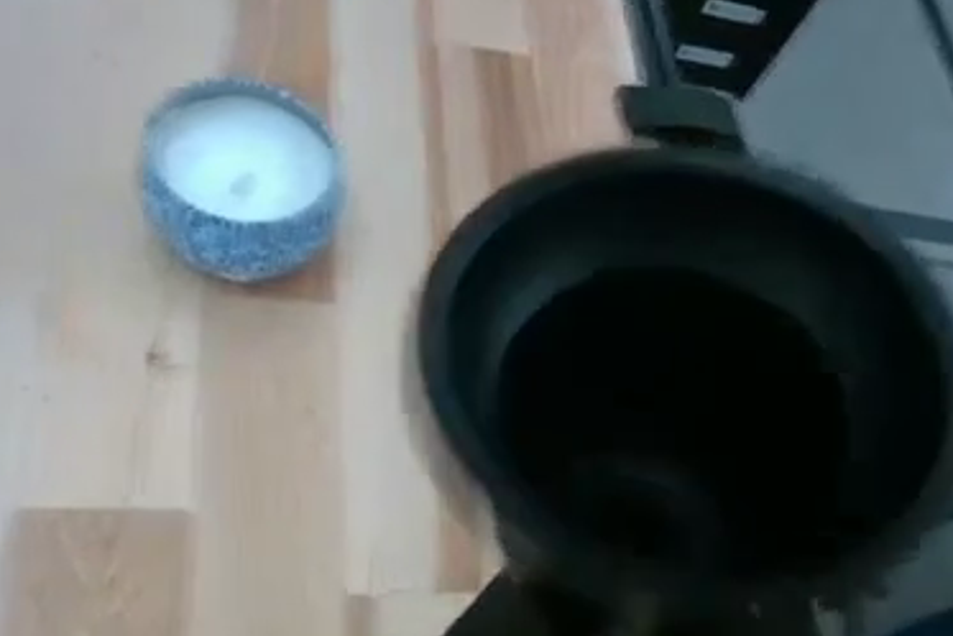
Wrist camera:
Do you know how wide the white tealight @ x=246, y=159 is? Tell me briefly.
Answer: The white tealight @ x=246, y=159 is roughly 0.056 m across.
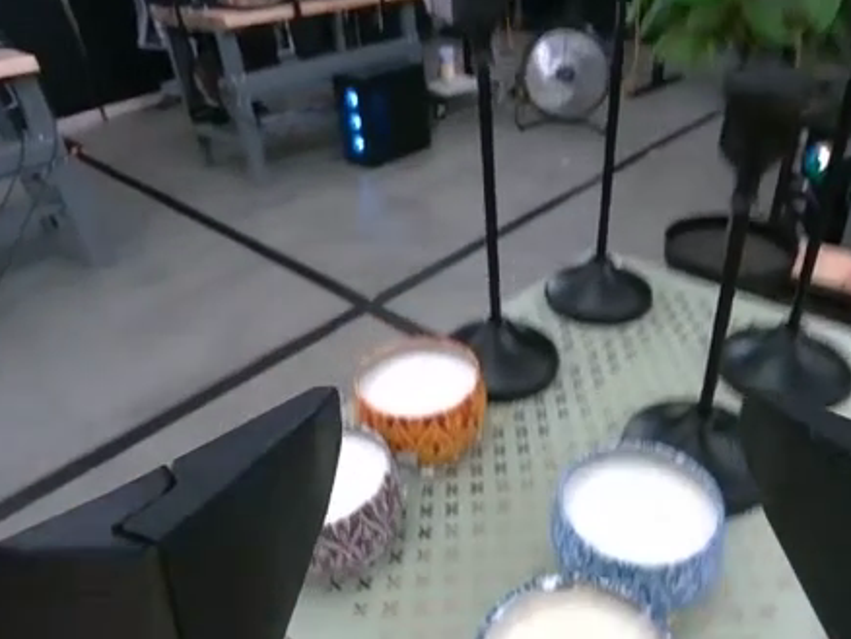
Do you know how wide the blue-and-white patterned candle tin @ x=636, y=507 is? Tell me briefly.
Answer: The blue-and-white patterned candle tin @ x=636, y=507 is roughly 0.064 m across.
